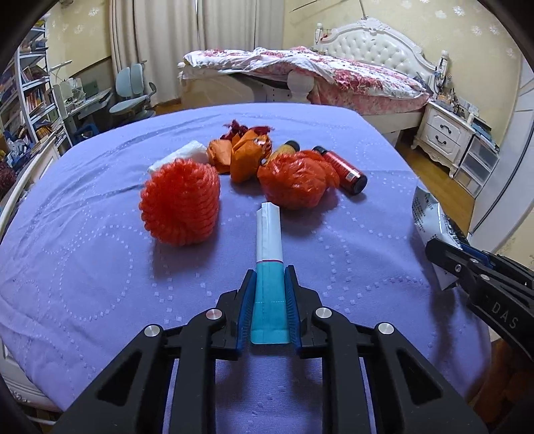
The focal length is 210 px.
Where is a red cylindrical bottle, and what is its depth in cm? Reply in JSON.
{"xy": [353, 180], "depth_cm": 17.8}
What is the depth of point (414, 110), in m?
1.162
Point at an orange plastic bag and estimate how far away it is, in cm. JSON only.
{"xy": [293, 181], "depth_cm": 14.7}
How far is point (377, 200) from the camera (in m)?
0.187
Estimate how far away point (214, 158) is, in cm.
20.7
